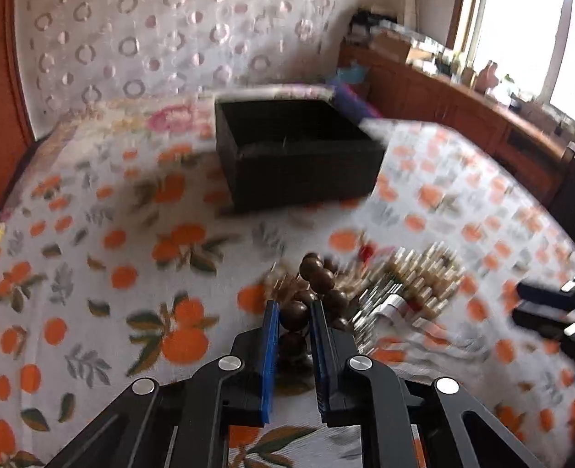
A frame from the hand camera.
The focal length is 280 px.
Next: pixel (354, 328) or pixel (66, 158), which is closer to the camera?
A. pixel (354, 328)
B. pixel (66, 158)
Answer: A.
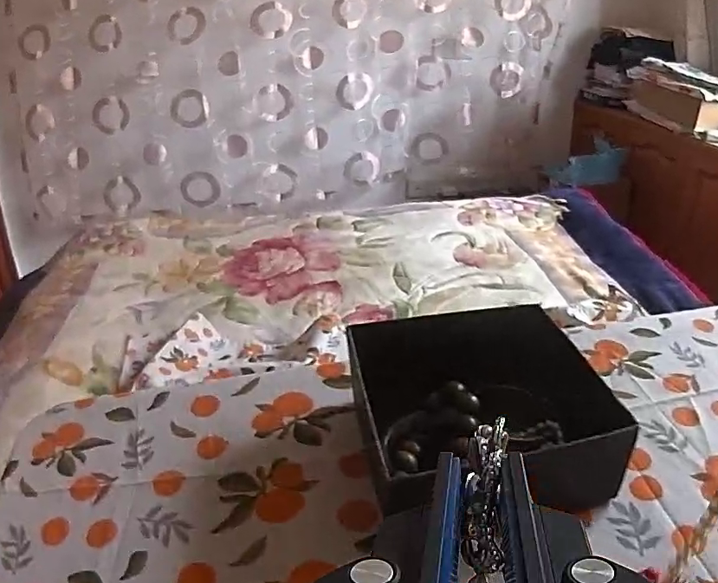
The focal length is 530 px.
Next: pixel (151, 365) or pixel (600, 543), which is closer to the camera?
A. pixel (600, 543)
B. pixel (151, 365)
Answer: A.
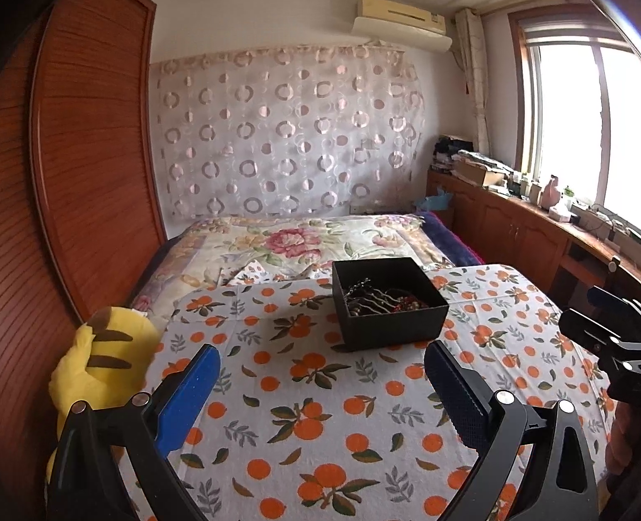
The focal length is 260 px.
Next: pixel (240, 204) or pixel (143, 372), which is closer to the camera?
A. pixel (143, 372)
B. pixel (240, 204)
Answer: A.
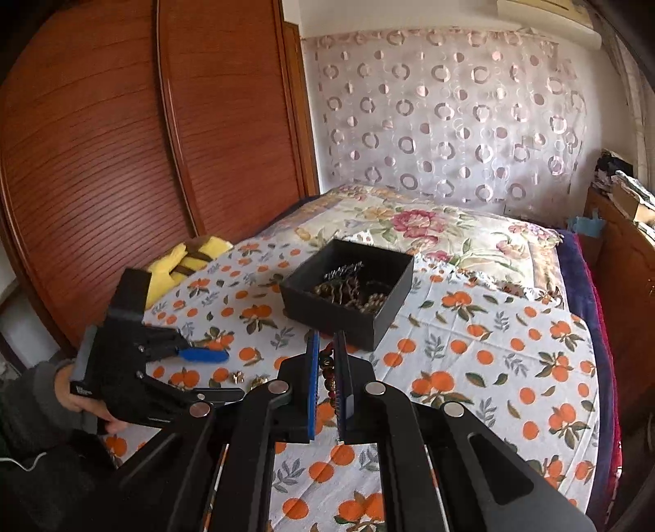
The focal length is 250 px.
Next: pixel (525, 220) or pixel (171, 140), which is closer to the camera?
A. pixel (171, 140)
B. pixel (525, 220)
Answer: A.
